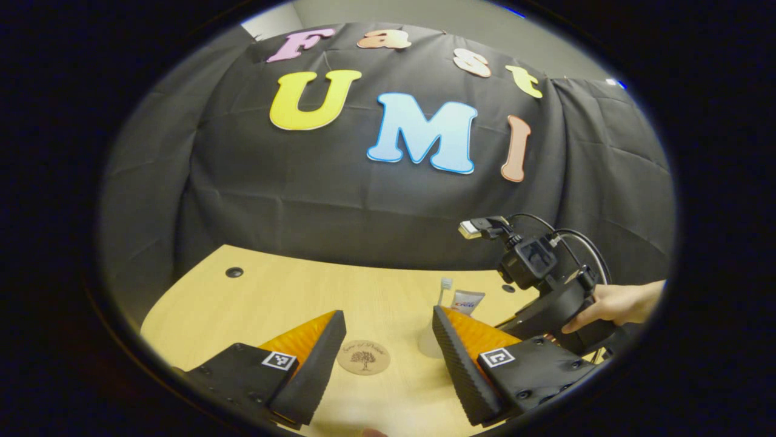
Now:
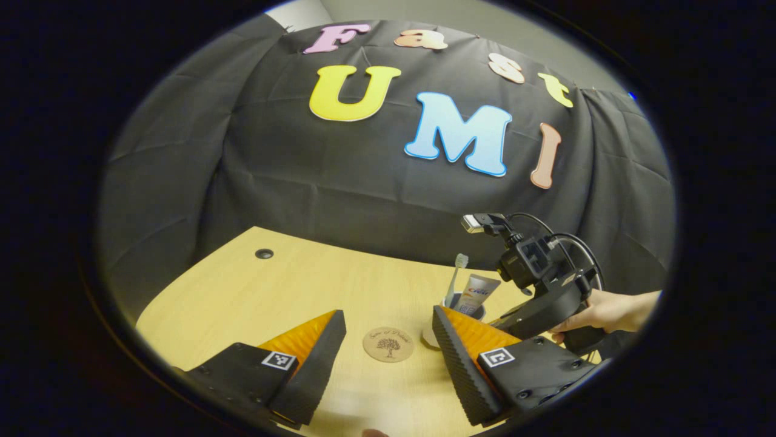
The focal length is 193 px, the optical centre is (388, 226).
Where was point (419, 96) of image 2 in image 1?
[381, 97]
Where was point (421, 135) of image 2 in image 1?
[384, 138]
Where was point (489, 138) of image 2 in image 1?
[454, 135]
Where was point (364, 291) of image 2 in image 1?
[335, 304]
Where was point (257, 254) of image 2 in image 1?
[227, 272]
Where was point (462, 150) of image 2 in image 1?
[427, 150]
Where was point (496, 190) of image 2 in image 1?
[465, 188]
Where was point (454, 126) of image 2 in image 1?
[418, 126]
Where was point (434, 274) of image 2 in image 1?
[409, 283]
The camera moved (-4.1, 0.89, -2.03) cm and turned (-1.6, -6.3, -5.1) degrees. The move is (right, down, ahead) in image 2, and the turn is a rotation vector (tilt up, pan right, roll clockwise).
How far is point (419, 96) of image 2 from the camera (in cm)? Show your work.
Match in image 1: (381, 97)
Lens distortion: too large to triangulate
Depth ~ 61.3 cm
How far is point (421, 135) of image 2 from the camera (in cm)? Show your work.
Match in image 1: (384, 138)
Lens distortion: too large to triangulate
Depth ~ 67.0 cm
